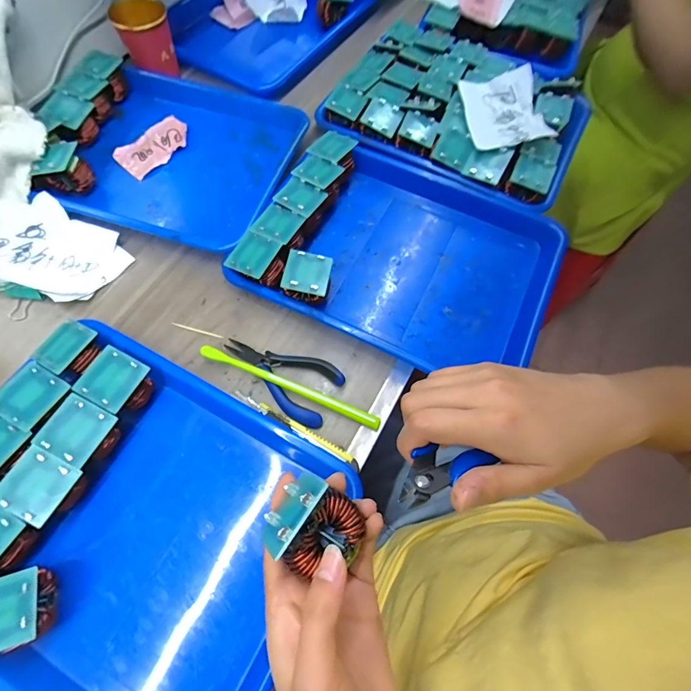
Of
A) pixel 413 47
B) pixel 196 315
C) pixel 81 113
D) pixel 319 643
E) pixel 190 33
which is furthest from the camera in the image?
pixel 190 33

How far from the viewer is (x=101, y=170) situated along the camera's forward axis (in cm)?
49.4

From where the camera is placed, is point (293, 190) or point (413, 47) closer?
point (293, 190)

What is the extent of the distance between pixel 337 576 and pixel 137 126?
0.61 meters

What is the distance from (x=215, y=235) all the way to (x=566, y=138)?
20.35 inches

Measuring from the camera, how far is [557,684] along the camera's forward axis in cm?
20.0

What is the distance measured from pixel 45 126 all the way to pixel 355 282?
41.4 centimetres

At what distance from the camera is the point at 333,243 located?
1.504ft

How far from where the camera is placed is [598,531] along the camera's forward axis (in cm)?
42.7

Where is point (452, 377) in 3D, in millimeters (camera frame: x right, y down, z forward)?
(66, 20, 233)

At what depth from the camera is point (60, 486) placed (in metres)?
0.30

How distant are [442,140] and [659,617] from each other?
49.5 cm

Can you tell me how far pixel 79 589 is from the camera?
30.7 centimetres

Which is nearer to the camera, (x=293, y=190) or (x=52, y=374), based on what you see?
(x=52, y=374)

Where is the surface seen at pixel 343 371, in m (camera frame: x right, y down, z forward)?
(-0.002, 0.027, 0.396)

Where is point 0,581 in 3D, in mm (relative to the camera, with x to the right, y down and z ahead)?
(-246, 169, 272)

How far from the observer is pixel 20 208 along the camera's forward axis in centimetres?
43.4

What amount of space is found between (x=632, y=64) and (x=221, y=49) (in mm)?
842

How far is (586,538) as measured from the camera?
0.38 metres

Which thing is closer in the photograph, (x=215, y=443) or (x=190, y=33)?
(x=215, y=443)

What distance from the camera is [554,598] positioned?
0.796ft

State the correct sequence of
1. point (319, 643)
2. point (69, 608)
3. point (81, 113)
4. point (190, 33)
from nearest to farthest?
point (319, 643) < point (69, 608) < point (81, 113) < point (190, 33)

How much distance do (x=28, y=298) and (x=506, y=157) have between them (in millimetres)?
576
